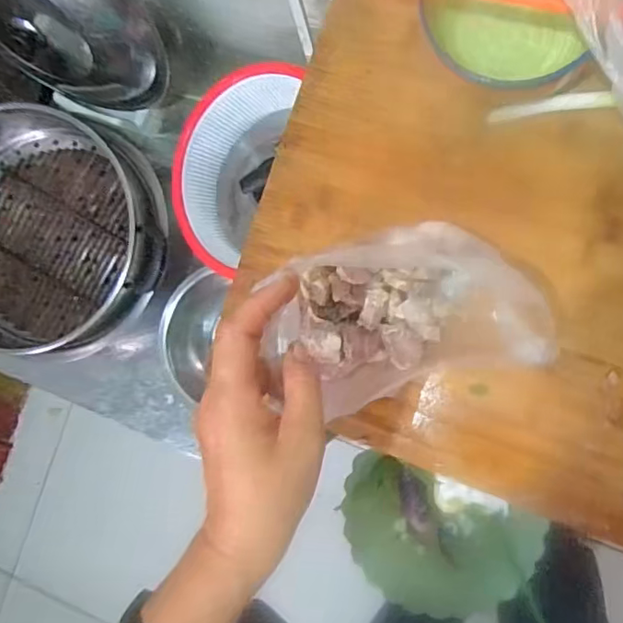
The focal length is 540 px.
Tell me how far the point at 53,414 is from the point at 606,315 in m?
1.273

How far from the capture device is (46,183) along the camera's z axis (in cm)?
86.1

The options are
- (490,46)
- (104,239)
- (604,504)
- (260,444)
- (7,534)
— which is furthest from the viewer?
(7,534)

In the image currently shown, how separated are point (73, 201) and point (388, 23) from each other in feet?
1.875

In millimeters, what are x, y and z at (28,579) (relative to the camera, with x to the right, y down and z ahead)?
(-664, 638, 1381)

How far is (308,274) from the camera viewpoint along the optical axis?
0.414 metres

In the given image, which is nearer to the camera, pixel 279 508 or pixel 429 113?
pixel 279 508

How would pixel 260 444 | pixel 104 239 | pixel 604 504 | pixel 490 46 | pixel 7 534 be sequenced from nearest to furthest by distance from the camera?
pixel 260 444
pixel 604 504
pixel 490 46
pixel 104 239
pixel 7 534

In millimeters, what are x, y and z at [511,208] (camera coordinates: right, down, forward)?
(163, -84, 428)

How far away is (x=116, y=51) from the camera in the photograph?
0.791 meters

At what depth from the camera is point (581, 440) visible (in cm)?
39.3

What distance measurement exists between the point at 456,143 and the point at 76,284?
64.2 centimetres

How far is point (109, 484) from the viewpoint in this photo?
4.948 ft

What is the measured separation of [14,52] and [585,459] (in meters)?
0.900

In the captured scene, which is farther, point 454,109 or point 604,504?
point 454,109

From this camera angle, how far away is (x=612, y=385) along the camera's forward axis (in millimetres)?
386

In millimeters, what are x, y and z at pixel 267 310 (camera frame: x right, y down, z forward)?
(-22, 0, 295)

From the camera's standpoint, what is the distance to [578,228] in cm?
40.2

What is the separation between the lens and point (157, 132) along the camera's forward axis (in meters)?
0.915

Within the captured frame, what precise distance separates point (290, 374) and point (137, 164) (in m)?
0.605

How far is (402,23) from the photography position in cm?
45.5

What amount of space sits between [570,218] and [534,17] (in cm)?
16.2

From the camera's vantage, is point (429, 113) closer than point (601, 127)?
No
